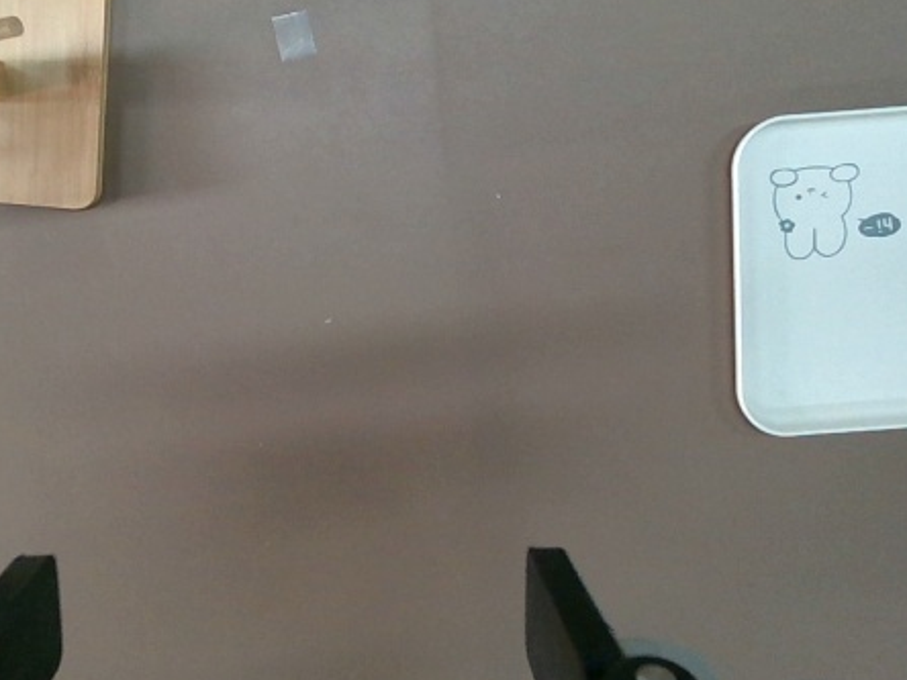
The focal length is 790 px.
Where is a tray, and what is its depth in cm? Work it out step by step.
Position in the image: (861, 209)
Edge pixels: (862, 111), (868, 427)
Size in the image = √((868 − 862)² + (427 − 111)²) = 316 px
True size ≈ 21.7 cm
Depth = focal length × true size / size in the image = 790 × 21.7 / 316 = 54.2 cm
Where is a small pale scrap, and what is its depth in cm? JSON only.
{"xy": [293, 31], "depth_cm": 52.9}
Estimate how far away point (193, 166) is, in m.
0.540
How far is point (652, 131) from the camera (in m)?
0.531
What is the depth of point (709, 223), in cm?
53.7
